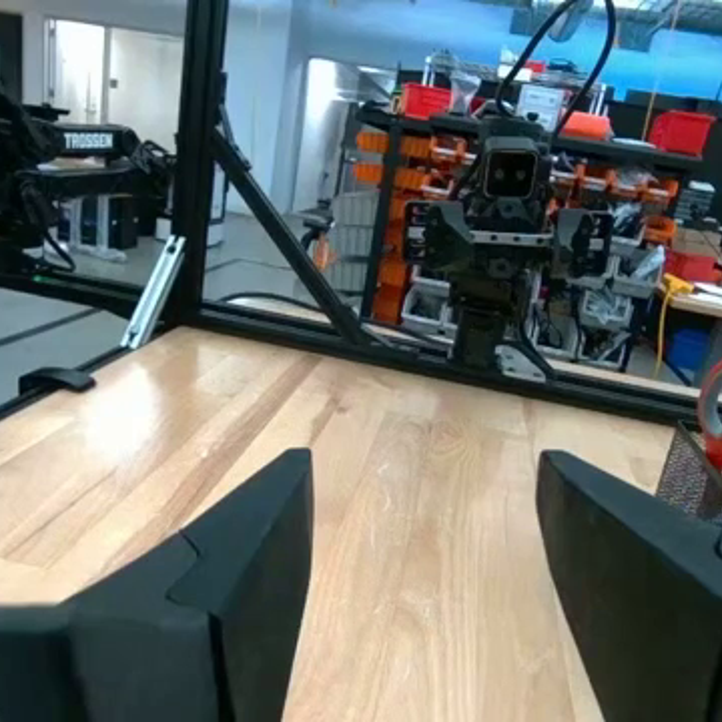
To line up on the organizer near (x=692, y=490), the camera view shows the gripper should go down.
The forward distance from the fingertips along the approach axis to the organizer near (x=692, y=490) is 25 cm.
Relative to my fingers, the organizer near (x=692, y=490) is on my right.
